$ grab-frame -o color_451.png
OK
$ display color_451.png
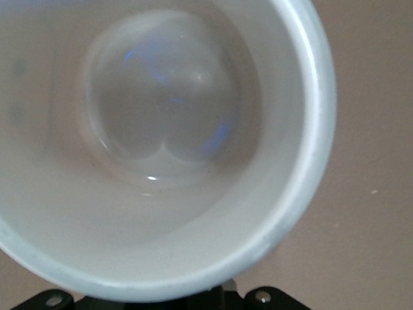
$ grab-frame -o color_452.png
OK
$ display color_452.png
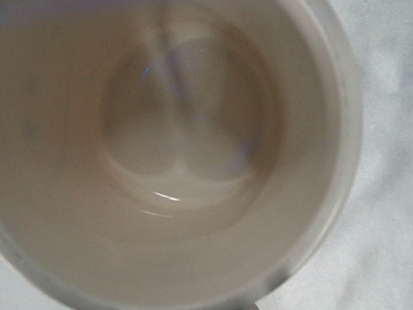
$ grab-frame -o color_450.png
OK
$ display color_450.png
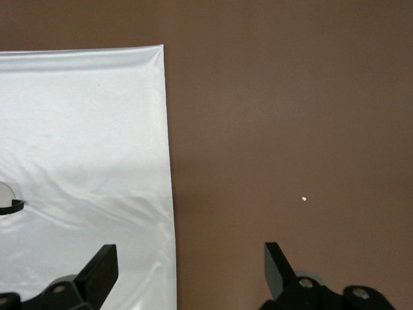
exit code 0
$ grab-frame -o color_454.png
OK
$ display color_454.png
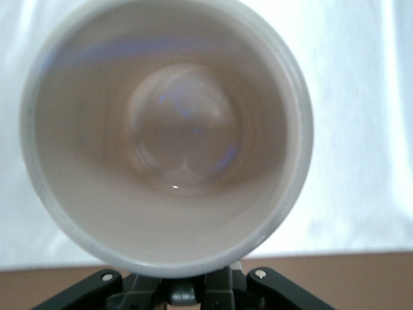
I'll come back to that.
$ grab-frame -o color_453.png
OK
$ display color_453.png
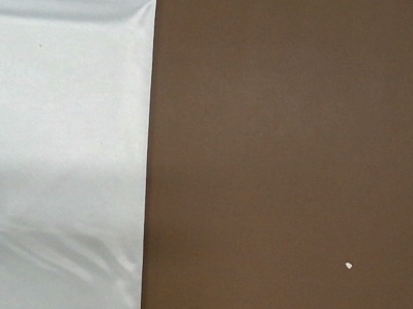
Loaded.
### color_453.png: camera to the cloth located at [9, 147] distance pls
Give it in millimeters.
The cloth located at [9, 147] sits about 552 mm away.

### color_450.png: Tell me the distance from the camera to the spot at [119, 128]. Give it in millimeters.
About 562 mm from the camera.

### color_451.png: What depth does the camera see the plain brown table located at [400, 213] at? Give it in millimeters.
The depth is 182 mm.

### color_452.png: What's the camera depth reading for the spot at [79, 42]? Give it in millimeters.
Somewhere near 123 mm.

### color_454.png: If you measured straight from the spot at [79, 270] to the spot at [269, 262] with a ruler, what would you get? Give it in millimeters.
183 mm or so.

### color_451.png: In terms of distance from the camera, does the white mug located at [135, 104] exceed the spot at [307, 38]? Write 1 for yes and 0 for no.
1

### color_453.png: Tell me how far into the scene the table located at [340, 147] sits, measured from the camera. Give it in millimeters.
Depth: 571 mm.

